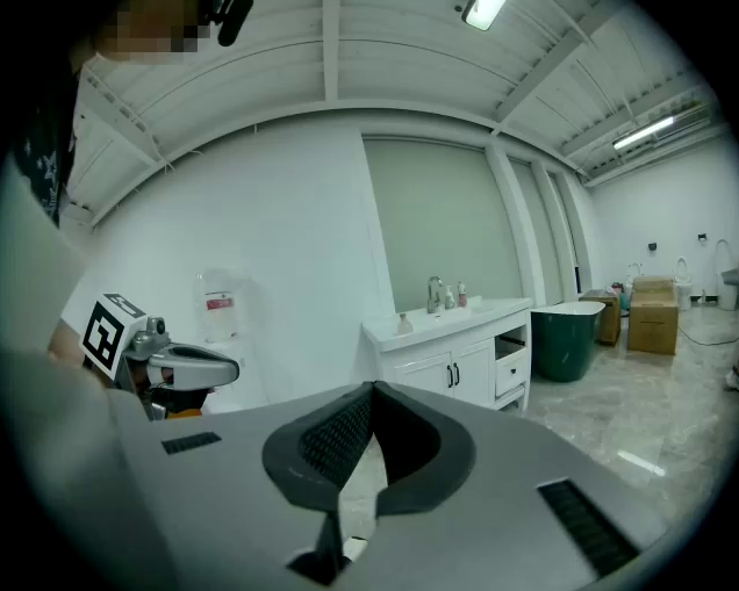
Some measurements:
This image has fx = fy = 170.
how much further back is the spot at pixel x=278, y=173 compared to the spot at pixel x=442, y=347
Answer in mm. Leave out the unit.
364
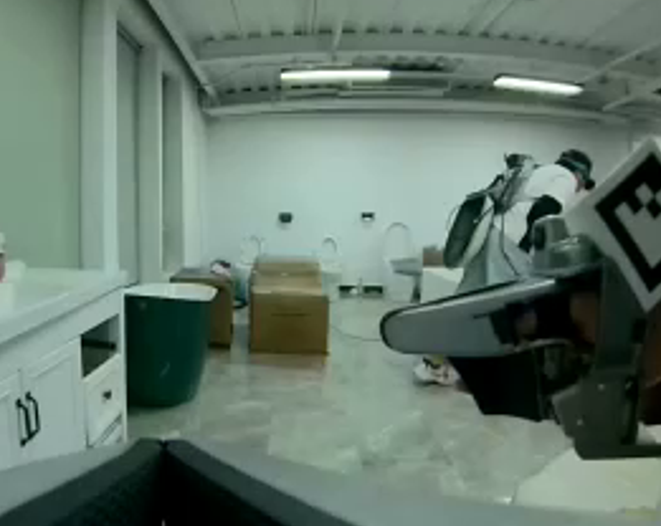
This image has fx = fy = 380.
how much further back is the spot at pixel x=401, y=107 compared to the spot at pixel x=257, y=21
Answer in mm. Leave out the unit.
1713
